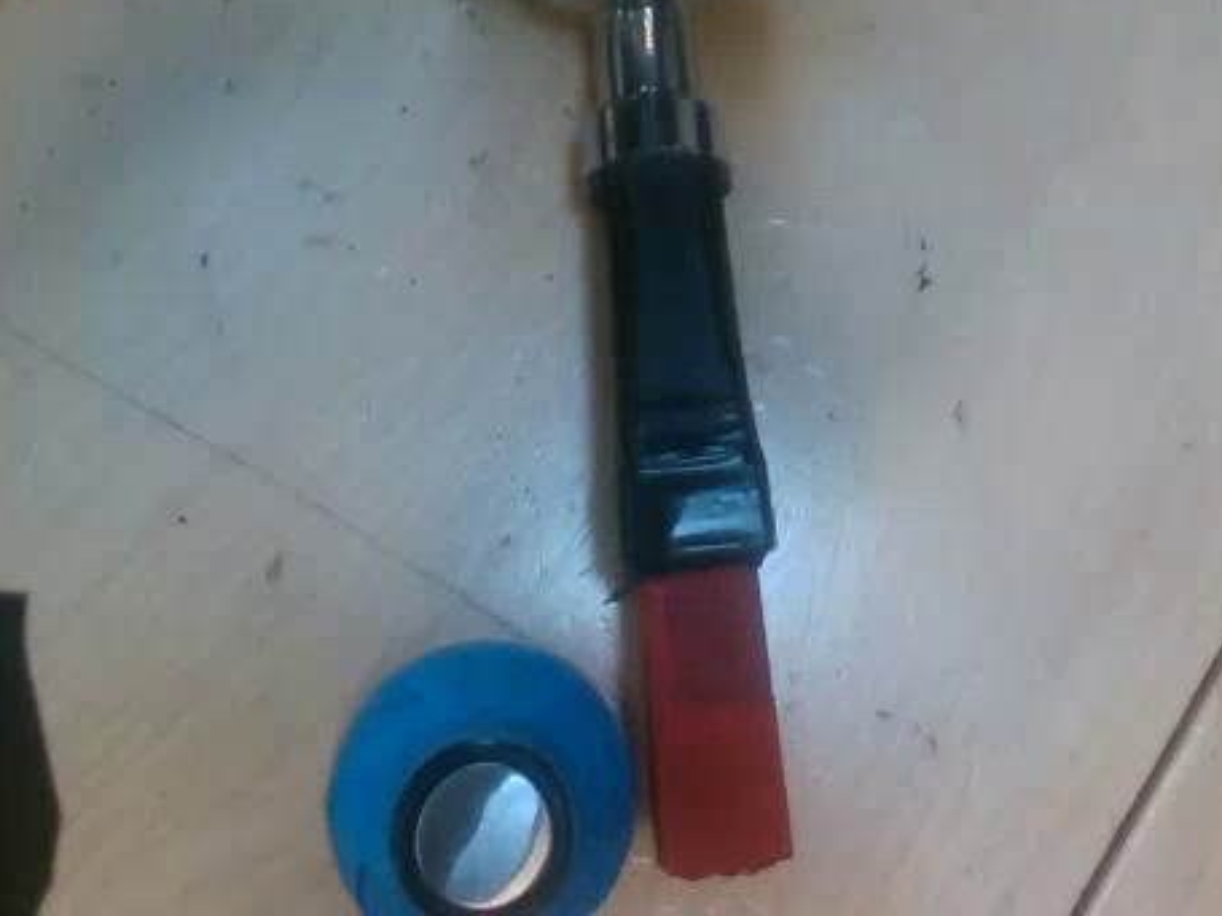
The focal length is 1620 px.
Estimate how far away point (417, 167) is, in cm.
30.1
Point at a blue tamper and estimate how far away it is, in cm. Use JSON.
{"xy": [482, 796], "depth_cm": 21.0}
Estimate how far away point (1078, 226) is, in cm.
31.0
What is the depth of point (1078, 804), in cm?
28.8
